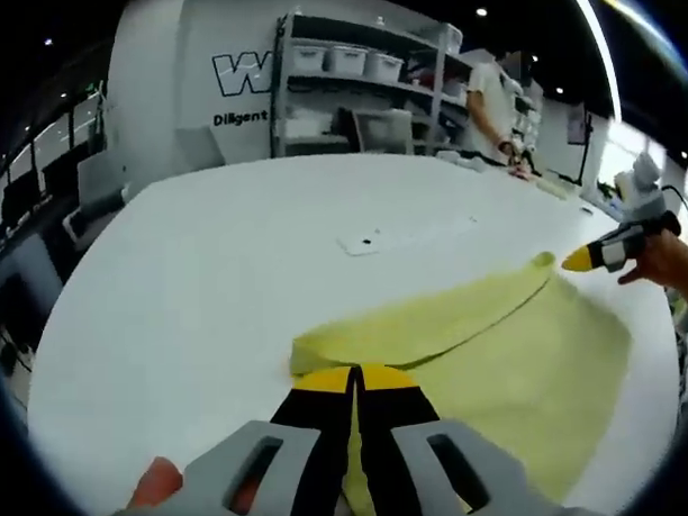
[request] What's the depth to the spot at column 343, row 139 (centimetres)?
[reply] About 175.7 centimetres from the camera.
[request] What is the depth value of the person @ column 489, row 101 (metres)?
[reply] The person @ column 489, row 101 sits about 0.955 metres away.
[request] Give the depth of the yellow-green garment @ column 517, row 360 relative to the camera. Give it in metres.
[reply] Looks like 0.140 metres.
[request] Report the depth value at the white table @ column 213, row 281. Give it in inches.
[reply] 8.5 inches.
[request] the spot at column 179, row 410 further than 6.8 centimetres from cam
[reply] yes
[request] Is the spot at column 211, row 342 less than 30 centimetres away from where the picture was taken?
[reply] yes
